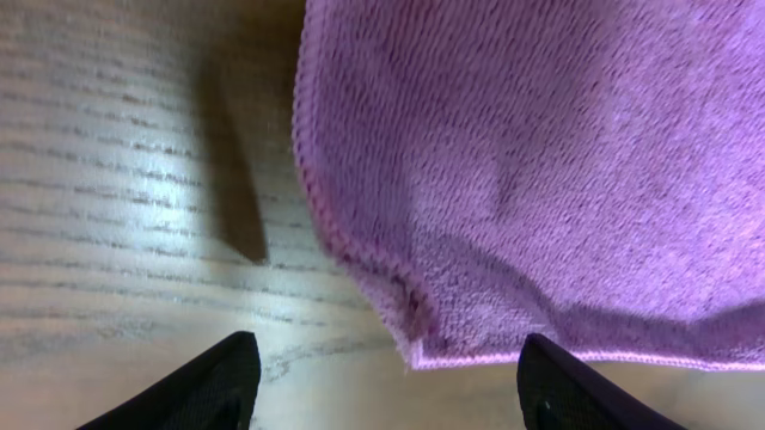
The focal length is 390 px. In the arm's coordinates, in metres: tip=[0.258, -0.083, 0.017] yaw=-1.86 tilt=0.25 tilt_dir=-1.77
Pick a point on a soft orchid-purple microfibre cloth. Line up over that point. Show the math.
Soft orchid-purple microfibre cloth: pixel (530, 131)
Going straight down, the gripper lands at: (358, 280)
Gap right in the picture ≈ 0.051 m
Gap up in the picture ≈ 0.045 m
Picture right, in the arm's axes = (cos(yaw), sin(yaw)) = (cos(-1.86), sin(-1.86)) = (-0.285, -0.958)
Picture up, in the arm's axes = (-sin(yaw), cos(yaw)) = (0.958, -0.285)
Move = gap right × picture right + gap up × picture up = 0.051 × (-0.285, -0.958) + 0.045 × (0.958, -0.285) = (0.029, -0.062) m
Target = tip + move = (0.258, -0.083) + (0.029, -0.062) = (0.287, -0.145) m
Length of the move = √(0.029² + (-0.062)²) = 0.068 m
Already lined up (within 0.02 m)? 0.068 ≥ 0.02, so no
